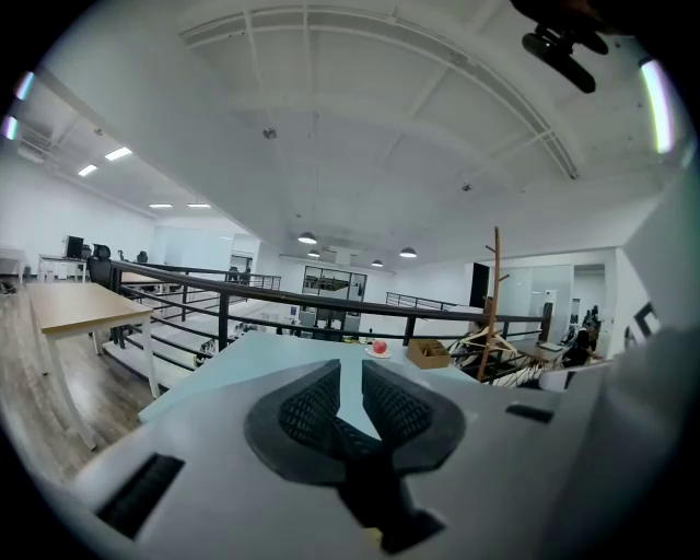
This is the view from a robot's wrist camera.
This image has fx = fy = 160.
Check whether the distance from the camera to the point at 466,162 exceeds 500 centimeters.
No.
Point to a black railing, then give the depth in cm. Don't guess: give "N/A" if it isn't shown.
219,287, 101 centimeters
So how far away from us is the point at 345,222 in this picture? Reply in plain English.
It's 563 centimeters away.
